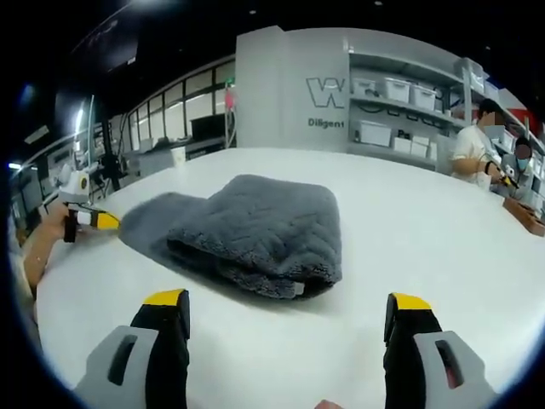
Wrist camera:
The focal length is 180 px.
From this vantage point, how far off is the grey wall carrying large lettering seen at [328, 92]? 206.7 cm
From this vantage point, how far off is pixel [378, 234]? 24.5 cm
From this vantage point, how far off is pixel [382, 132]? 175.5 cm
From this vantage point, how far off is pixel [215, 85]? 295.8 cm
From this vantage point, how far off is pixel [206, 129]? 326.4 cm
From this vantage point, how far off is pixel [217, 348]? 10.8 cm
